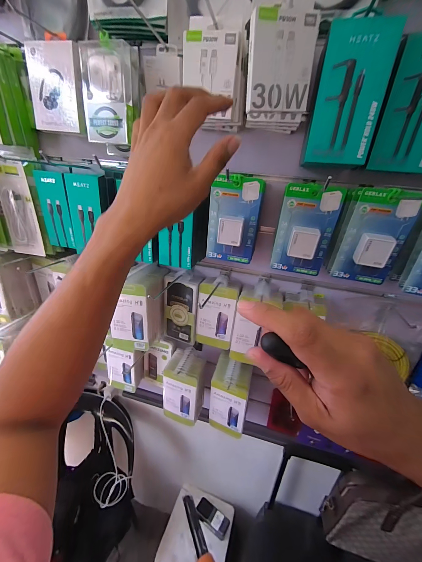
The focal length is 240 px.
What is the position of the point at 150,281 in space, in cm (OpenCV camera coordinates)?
(-13.4, 0.2, 52.7)

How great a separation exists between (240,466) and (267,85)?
3.833 feet

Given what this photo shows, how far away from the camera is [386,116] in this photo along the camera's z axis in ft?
1.079

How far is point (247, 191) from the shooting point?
0.386 metres

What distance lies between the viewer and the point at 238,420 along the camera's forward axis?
57.6 centimetres

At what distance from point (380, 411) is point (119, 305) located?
1.564 feet

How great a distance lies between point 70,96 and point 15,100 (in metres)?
0.179

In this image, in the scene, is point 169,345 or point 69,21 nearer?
point 69,21

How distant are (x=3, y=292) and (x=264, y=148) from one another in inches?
26.60

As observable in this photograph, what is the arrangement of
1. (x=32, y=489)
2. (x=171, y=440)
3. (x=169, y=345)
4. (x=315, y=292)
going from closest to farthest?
(x=32, y=489) < (x=315, y=292) < (x=169, y=345) < (x=171, y=440)

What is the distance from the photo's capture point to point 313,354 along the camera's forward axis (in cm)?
15.4

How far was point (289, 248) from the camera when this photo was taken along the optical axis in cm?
39.0

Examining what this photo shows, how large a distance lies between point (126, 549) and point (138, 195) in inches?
58.53

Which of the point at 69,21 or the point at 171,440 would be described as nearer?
the point at 69,21

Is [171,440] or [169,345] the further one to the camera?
[171,440]

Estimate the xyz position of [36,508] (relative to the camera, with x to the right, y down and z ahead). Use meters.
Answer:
(-0.135, 0.176, 0.185)

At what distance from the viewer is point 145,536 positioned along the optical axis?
1.040 metres

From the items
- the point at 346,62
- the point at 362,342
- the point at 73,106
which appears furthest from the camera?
the point at 73,106

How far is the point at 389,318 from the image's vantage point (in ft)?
1.648

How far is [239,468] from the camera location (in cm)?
94.4

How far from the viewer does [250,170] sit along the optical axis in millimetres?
482

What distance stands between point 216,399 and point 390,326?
0.422m

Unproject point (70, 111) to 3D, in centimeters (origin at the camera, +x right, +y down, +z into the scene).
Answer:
(-24.8, -30.0, 42.2)
